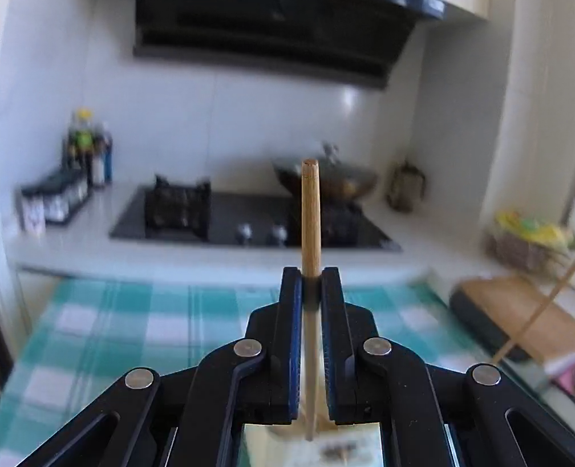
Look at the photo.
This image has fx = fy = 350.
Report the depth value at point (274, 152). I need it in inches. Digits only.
49.3
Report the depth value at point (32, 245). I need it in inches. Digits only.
25.3
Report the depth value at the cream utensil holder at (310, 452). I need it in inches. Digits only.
12.2
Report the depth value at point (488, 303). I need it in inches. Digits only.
25.7
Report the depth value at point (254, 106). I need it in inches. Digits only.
46.2
